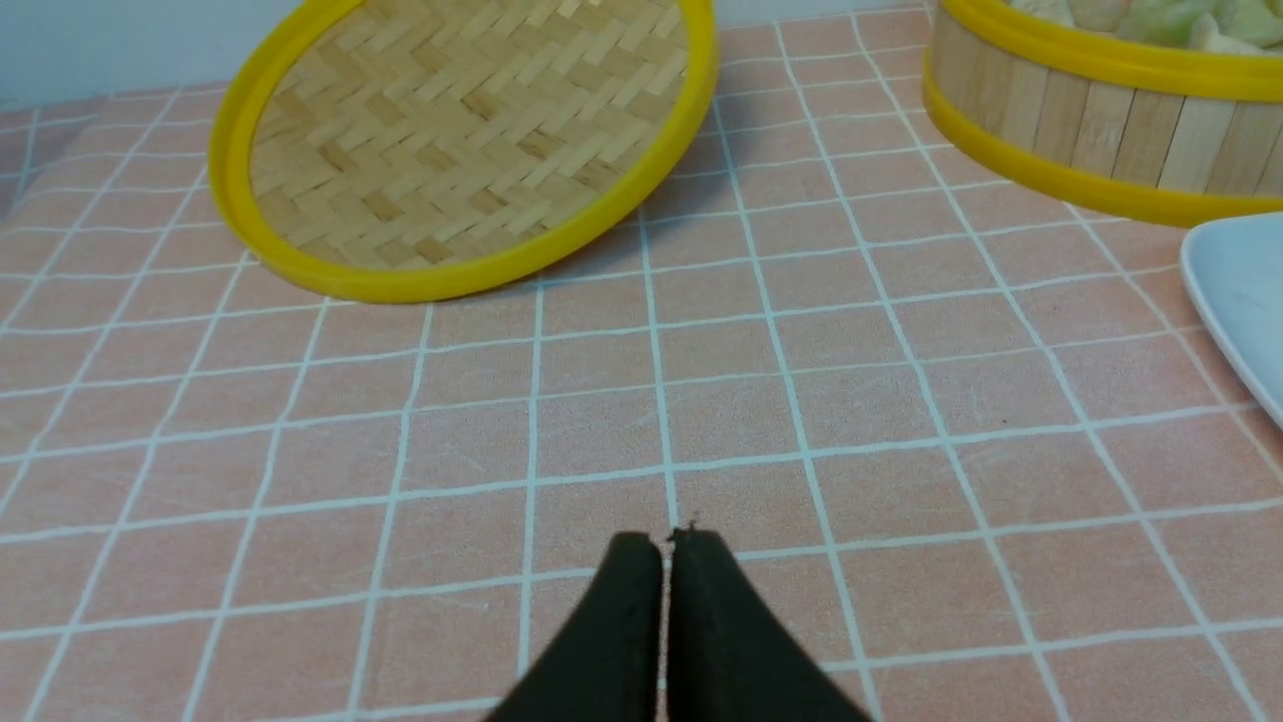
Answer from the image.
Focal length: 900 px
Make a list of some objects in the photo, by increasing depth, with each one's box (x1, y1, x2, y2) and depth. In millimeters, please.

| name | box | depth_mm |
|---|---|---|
| white plate | [1181, 213, 1283, 427] | 335 |
| yellow bamboo steamer basket | [922, 0, 1283, 227] | 363 |
| yellow woven basket lid | [210, 0, 717, 302] | 431 |

